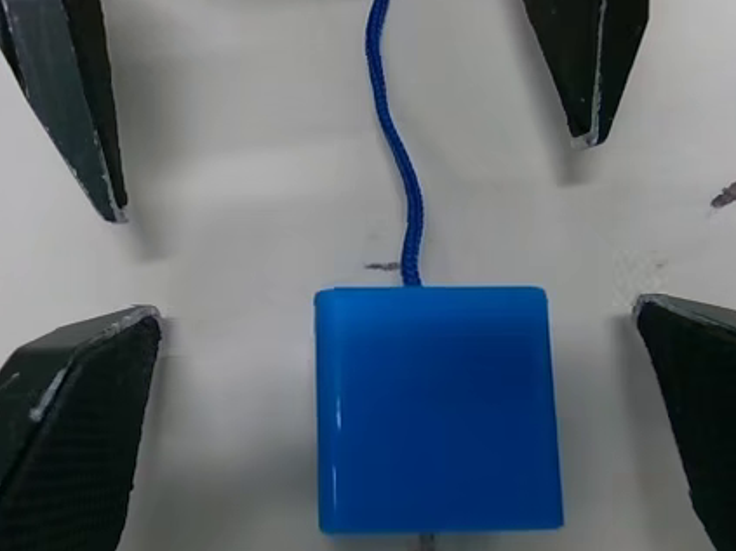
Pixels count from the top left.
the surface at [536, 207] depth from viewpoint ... 116 mm
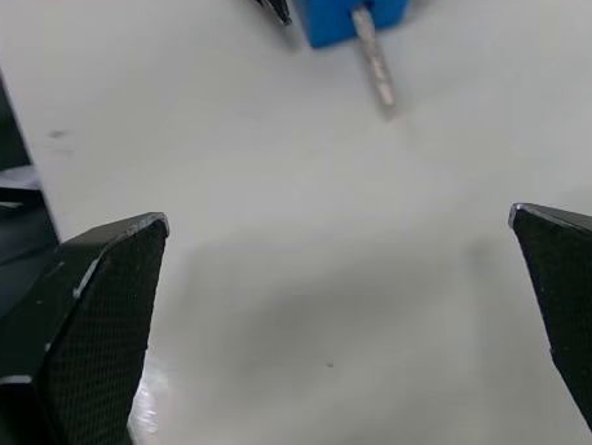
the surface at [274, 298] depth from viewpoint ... 130 mm
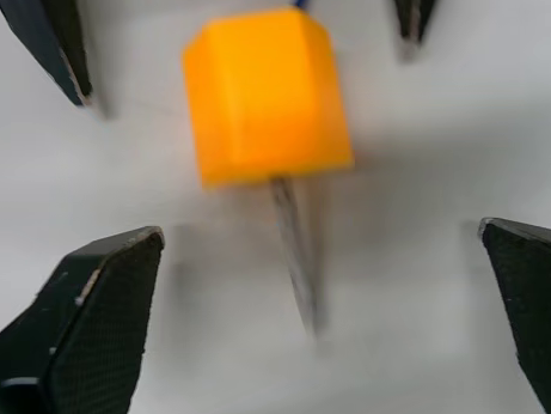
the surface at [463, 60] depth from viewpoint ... 108 mm
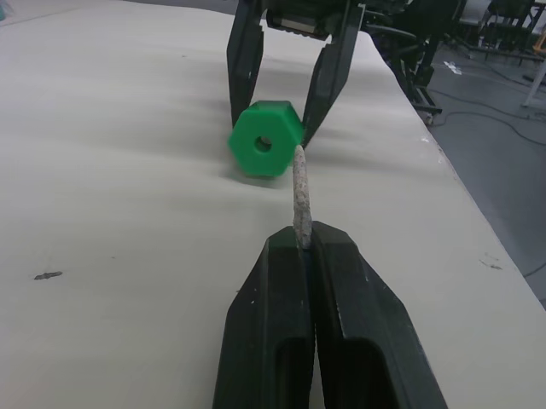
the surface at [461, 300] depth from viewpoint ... 115 mm
